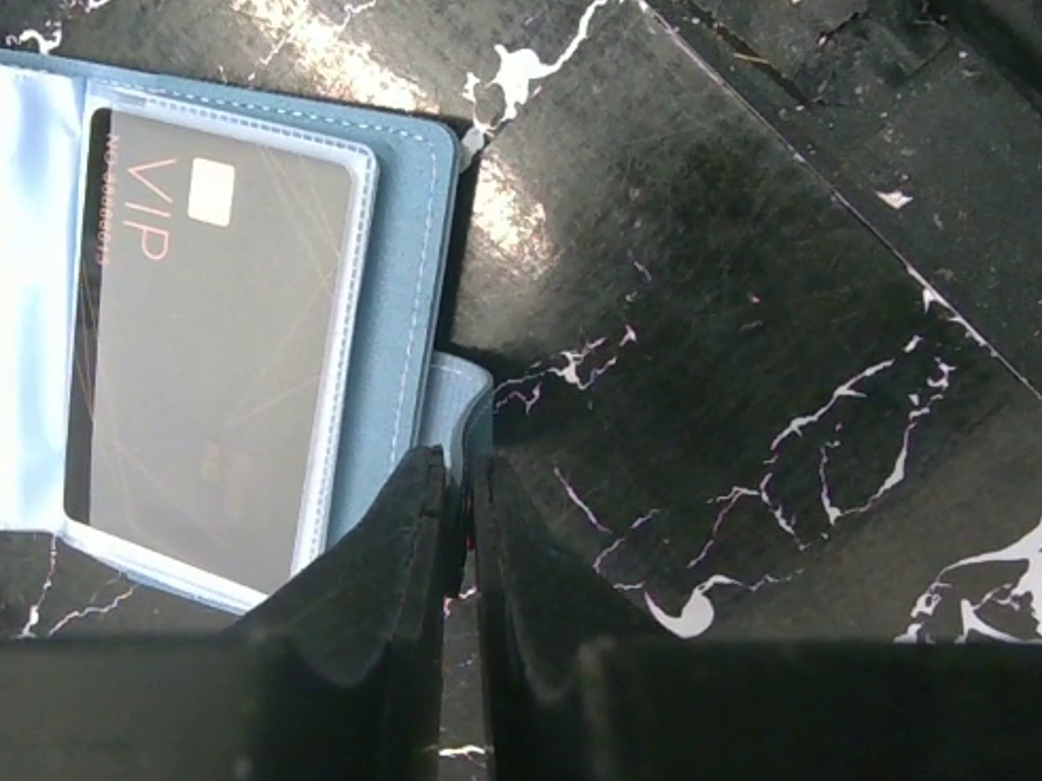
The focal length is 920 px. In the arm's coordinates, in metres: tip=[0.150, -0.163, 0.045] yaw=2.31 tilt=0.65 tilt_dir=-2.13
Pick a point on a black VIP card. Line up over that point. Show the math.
Black VIP card: at (217, 215)
Spot straight below the gripper: (490, 419)
Error right in the picture: about -0.049 m
Error up in the picture: about 0.038 m
Picture right, in the arm's axes = (cos(yaw), sin(yaw)) = (cos(2.31), sin(2.31)) = (-0.674, 0.739)
Picture up, in the arm's axes = (-sin(yaw), cos(yaw)) = (-0.739, -0.674)
Move = error right * picture right + error up * picture up = -0.049 * (-0.674, 0.739) + 0.038 * (-0.739, -0.674) = (0.005, -0.062) m
Goal = tip + move = (0.150, -0.163) + (0.005, -0.062) = (0.155, -0.225) m
Length of the move = sqrt(0.005^2 + (-0.062)^2) = 0.062 m
Lined up before moving (within 0.02 m)? 0.062 >= 0.02, so no
